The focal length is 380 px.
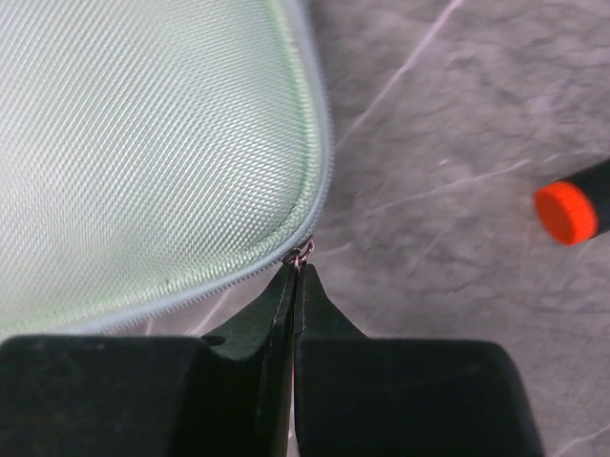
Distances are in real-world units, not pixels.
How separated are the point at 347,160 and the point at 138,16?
13.0 cm

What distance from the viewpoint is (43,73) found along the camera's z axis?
198 mm

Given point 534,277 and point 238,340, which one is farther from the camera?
point 534,277

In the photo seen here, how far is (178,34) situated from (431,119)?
138mm

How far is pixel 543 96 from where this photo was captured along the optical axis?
7.65 inches

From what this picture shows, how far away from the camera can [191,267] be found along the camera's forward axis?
0.675ft

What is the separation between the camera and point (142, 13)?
0.190m

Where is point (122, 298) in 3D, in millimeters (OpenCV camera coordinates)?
(-103, 39, 213)

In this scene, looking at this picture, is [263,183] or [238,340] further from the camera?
[263,183]

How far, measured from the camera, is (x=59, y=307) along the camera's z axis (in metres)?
0.219

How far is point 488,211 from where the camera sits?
203 mm

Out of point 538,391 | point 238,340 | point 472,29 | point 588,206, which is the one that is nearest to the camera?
point 238,340

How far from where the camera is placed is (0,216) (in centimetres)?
21.0

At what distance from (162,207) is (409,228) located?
0.445 ft

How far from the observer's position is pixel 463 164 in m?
0.200

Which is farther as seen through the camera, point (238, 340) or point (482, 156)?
point (482, 156)

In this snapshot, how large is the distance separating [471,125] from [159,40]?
169 millimetres

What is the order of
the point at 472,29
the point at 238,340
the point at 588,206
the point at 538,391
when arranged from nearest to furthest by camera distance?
the point at 238,340 < the point at 588,206 < the point at 472,29 < the point at 538,391

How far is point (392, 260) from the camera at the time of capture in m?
0.208

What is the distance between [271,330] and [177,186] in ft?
0.469

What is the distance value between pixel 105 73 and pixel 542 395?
305 millimetres

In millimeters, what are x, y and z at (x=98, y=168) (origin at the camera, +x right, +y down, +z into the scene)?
(-113, -33, 206)

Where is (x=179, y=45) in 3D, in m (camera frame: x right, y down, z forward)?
(-0.064, -0.094, 0.192)
